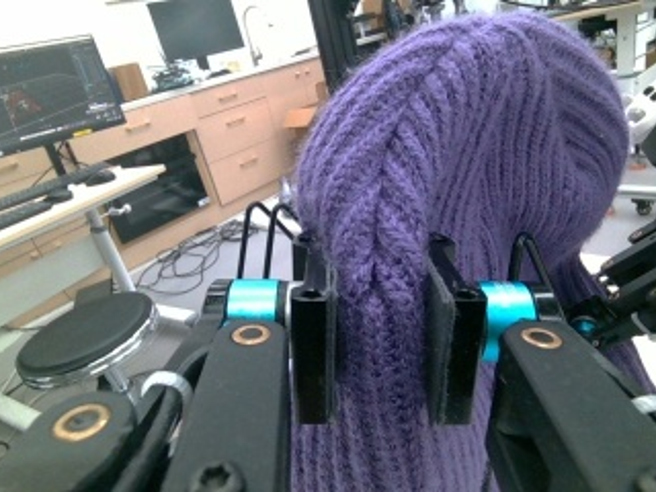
the depth at the surface at (x=121, y=320)? Reply in plain English.
Answer: The surface at (x=121, y=320) sits about 1.05 m away.
Is it the case that the surface at (x=220, y=251) is closer to the camera than the surface at (x=124, y=185)? Return a boolean.
Answer: False
Report the point-to-point distance between the surface at (x=191, y=267) and the surface at (x=132, y=146). Reply in plain English.
Answer: Around 0.73 m.
So is the surface at (x=46, y=115) further from the camera than 0.6 m, would you say? Return a boolean.
Answer: True
